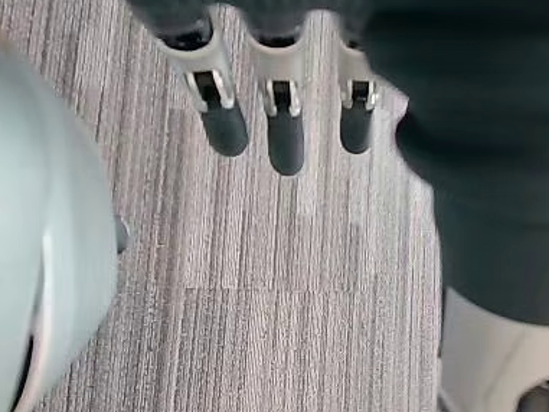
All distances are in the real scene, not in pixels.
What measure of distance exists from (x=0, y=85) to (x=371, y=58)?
3.59 inches

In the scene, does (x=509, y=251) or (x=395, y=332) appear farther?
(x=395, y=332)

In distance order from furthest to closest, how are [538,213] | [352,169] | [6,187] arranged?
[352,169]
[6,187]
[538,213]

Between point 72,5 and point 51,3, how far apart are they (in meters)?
0.02

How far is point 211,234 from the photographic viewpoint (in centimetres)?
65.1

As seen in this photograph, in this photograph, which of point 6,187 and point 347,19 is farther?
point 6,187

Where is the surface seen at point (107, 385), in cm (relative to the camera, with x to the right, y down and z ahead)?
(-20.3, 22.3, 56.6)

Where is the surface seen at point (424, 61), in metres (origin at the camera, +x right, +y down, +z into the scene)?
(0.021, -0.020, 0.059)

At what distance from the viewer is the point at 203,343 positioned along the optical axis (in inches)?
24.68

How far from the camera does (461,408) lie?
0.08 m

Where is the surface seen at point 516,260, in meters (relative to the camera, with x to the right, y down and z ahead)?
(0.039, 0.008, 0.065)

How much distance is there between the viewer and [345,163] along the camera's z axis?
2.529ft

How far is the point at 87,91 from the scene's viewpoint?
599mm

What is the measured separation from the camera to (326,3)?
0.07 metres

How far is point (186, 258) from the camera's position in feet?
2.06

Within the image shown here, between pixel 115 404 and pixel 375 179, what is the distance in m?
0.54

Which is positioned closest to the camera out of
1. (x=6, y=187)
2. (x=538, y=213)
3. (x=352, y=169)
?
(x=538, y=213)

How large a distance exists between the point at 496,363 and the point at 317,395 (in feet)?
2.25

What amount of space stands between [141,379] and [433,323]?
1.769 ft

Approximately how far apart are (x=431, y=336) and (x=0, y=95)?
33.10 inches

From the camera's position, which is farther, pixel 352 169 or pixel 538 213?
pixel 352 169

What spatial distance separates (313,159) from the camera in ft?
2.45

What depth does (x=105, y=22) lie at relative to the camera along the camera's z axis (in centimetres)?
61.9
